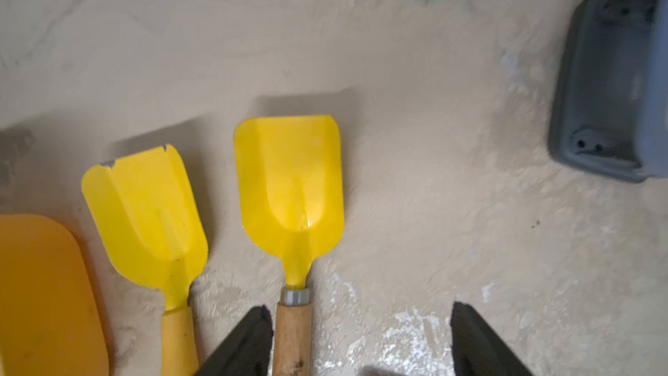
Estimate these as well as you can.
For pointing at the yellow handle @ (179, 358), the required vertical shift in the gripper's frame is down.
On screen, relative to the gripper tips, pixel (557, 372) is lower.
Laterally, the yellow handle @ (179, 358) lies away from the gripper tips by 11.7 cm to the left.
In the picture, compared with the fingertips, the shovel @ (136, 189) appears higher.
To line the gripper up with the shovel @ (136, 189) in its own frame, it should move 15.5 cm to the left and 2.1 cm down.
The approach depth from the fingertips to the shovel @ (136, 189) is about 10.8 cm.
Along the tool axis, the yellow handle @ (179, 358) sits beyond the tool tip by 5.2 cm.
